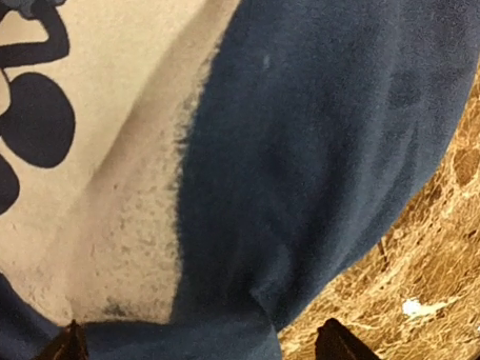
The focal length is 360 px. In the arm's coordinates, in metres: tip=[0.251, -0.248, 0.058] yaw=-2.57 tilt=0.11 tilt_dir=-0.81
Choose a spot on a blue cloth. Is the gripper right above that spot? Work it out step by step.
Blue cloth: pixel (343, 70)
Where the gripper would land: (204, 309)
Gap right in the image: about 0.037 m
Gap up in the image: about 0.072 m
Image right, in the arm's axes = (cos(yaw), sin(yaw)) = (cos(-2.57), sin(-2.57)) = (-0.841, -0.541)
Image up, in the arm's axes = (-sin(yaw), cos(yaw)) = (0.541, -0.841)
Move = gap right * image right + gap up * image up = 0.037 * (-0.841, -0.541) + 0.072 * (0.541, -0.841) = (0.008, -0.081) m
Goal = tip + move = (0.251, -0.248) + (0.008, -0.081) = (0.259, -0.329) m
Distance to move = sqrt(0.008^2 + (-0.081)^2) = 0.081 m
Lined up (within 0.02 m)? 0.081 >= 0.02, so no
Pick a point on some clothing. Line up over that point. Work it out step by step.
Clothing: pixel (158, 197)
Where the gripper would land: (204, 309)
Gap right in the image: about -0.012 m
Gap up in the image: about 0.039 m
Image right, in the arm's axes = (cos(yaw), sin(yaw)) = (cos(-2.57), sin(-2.57)) = (-0.841, -0.541)
Image up, in the arm's axes = (-sin(yaw), cos(yaw)) = (0.541, -0.841)
Move = gap right * image right + gap up * image up = -0.012 * (-0.841, -0.541) + 0.039 * (0.541, -0.841) = (0.031, -0.026) m
Goal = tip + move = (0.251, -0.248) + (0.031, -0.026) = (0.282, -0.274) m
Distance to move = sqrt(0.031^2 + (-0.026)^2) = 0.040 m
Lined up before moving (within 0.02 m)? 0.040 >= 0.02, so no
